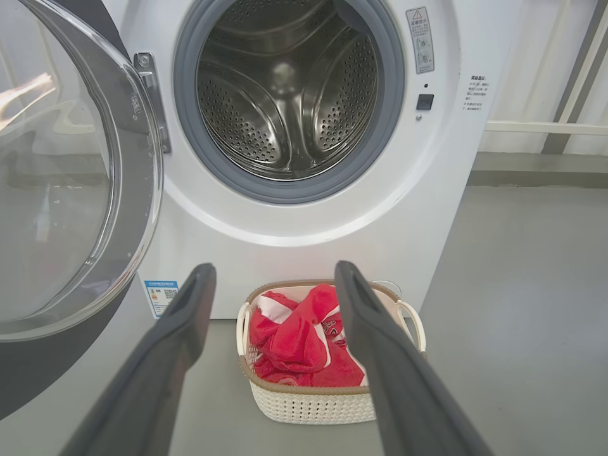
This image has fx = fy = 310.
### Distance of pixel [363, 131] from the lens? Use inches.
~20.2 in.

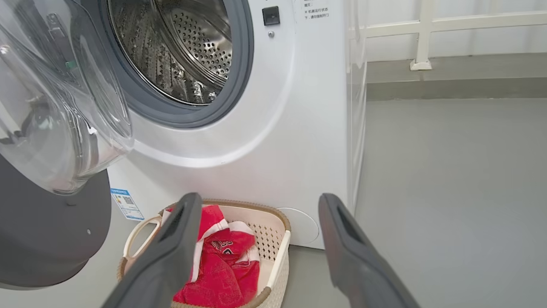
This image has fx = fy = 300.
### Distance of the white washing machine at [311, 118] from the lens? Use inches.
~17.9 in.

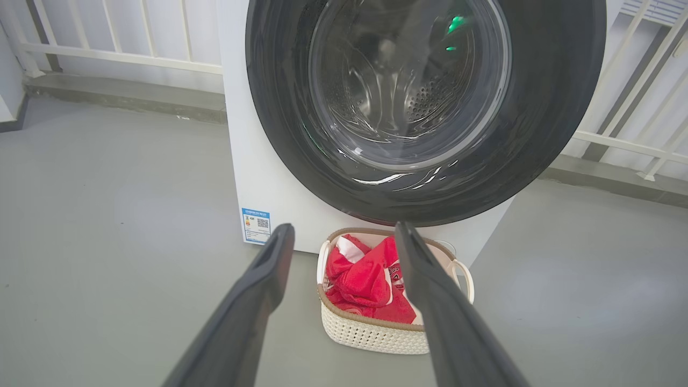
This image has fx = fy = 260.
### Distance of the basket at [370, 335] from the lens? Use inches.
~17.6 in.

